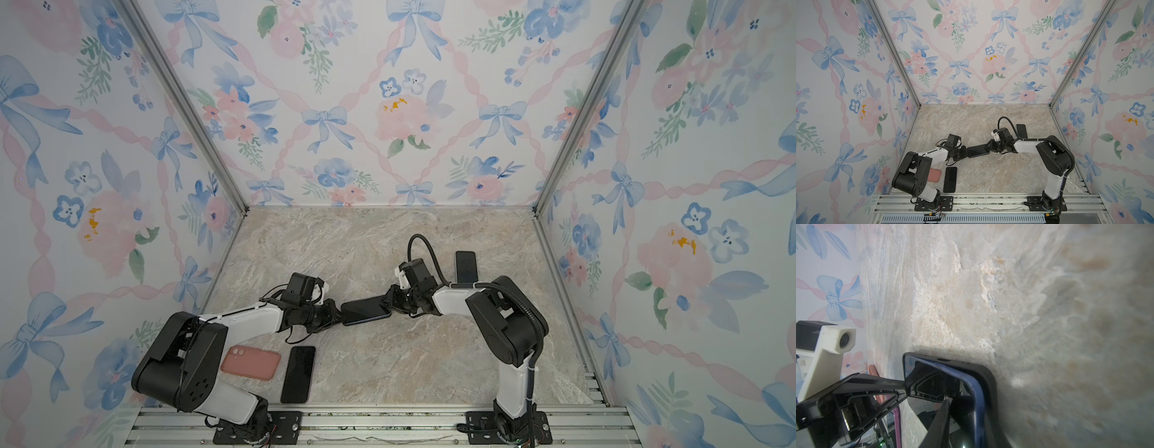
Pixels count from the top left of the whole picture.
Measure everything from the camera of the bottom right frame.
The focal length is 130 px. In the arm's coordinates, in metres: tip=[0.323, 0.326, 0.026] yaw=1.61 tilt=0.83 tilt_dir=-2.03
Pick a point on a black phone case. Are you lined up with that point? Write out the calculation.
Black phone case: at (989, 379)
Spot straight below the gripper: (971, 402)
Offset right in the picture ≈ 0.016 m
Offset up in the picture ≈ 0.022 m
Picture right, in the arm's axes = (cos(yaw), sin(yaw)) = (cos(1.61), sin(1.61)) = (-0.039, 0.999)
Picture up, in the arm's axes = (-sin(yaw), cos(yaw)) = (-0.999, -0.039)
Move = offset right * picture right + offset up * picture up = 0.016 * (-0.039, 0.999) + 0.022 * (-0.999, -0.039) = (-0.023, 0.015) m
Target = tip + move = (0.323, 0.326) + (-0.023, 0.015) = (0.300, 0.341) m
Distance to move = sqrt((-0.023)^2 + 0.015^2) = 0.027 m
Lined up (within 0.02 m)? 0.027 >= 0.02, so no
